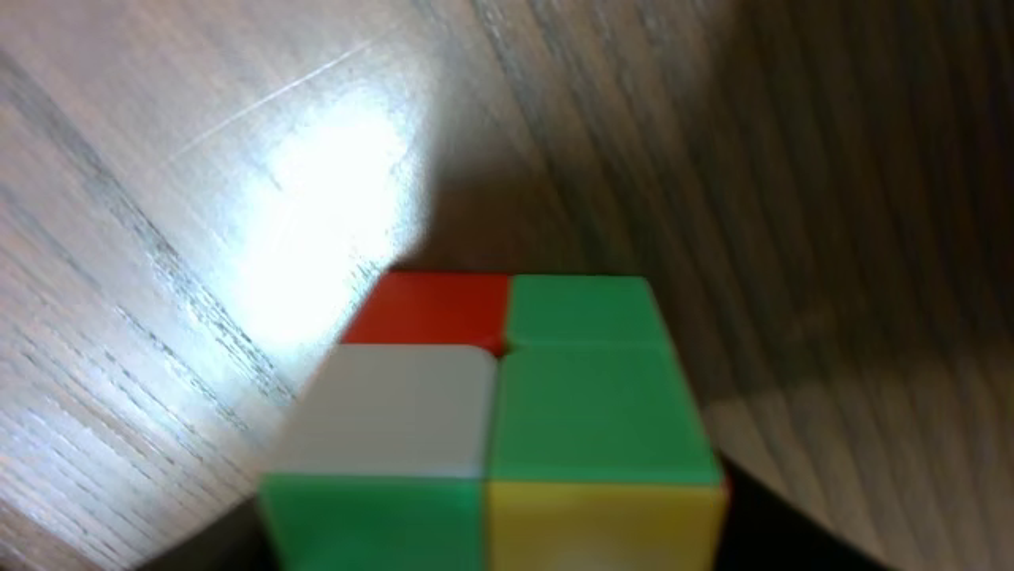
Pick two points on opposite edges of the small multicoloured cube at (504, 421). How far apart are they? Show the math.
True size: about 4.9 cm
Opposite edges: (290, 421), (699, 421)
Size in the image = 699 - 290 = 409 px
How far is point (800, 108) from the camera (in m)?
0.081
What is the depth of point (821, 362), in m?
0.101
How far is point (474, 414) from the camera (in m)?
0.061
